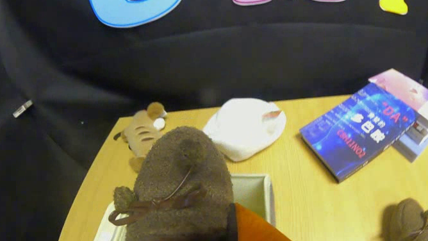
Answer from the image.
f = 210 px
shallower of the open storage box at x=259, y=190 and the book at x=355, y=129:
the open storage box
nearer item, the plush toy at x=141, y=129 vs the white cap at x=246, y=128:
the white cap
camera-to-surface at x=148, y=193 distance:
5.1 inches
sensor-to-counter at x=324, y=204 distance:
13.6 inches
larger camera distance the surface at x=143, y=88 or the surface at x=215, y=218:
the surface at x=143, y=88
